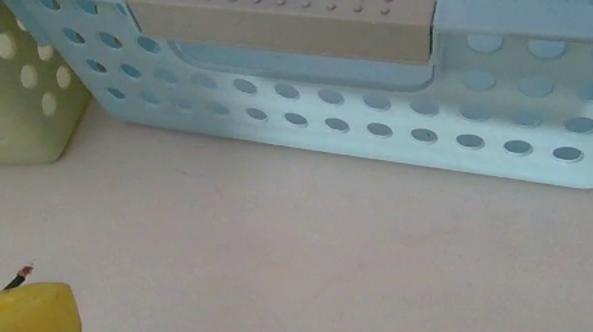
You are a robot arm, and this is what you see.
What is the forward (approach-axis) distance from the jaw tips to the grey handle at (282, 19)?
About 5.7 centimeters.

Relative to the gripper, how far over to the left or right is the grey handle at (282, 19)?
Left by 1.3 centimeters.

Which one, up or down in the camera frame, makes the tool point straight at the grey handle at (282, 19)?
Up.

